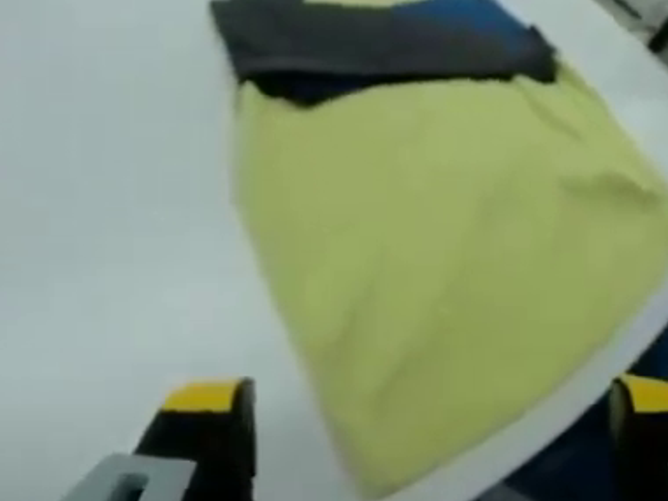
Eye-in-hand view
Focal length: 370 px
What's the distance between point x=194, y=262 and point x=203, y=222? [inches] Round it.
1

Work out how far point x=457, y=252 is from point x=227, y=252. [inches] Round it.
5

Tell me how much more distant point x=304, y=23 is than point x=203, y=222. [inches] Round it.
3

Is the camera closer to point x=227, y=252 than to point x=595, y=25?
yes

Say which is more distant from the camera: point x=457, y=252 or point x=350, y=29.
point x=350, y=29

